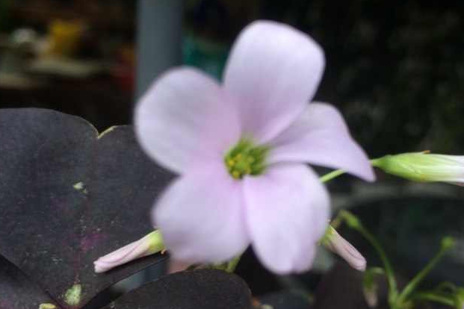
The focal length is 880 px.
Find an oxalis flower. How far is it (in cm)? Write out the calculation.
Pixel: (247, 153)
Edge pixels: (229, 258), (267, 23)
Apparent size = sqrt((267 - 229)^2 + (258 - 23)^2) = 238 px
Real size: about 2.9 cm
Depth = focal length * real size / apparent size = 880 * 2.9 / 238 = 10.7 cm
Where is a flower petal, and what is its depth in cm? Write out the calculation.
Pixel: (271, 76)
Edge pixels: (255, 139), (285, 25)
Apparent size = sqrt((285 - 255)^2 + (139 - 25)^2) = 118 px
Real size: about 1.4 cm
Depth = focal length * real size / apparent size = 880 * 1.4 / 118 = 10.4 cm
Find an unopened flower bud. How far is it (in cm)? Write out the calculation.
Pixel: (131, 251)
Edge pixels: (95, 267), (161, 239)
Apparent size = sqrt((161 - 95)^2 + (267 - 239)^2) = 72 px
Real size: about 1.0 cm
Depth = focal length * real size / apparent size = 880 * 1.0 / 72 = 12.2 cm
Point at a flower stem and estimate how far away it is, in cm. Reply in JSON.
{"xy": [400, 306], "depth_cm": 15.5}
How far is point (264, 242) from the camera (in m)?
0.10
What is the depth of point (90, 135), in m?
0.14
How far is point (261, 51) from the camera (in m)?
0.11
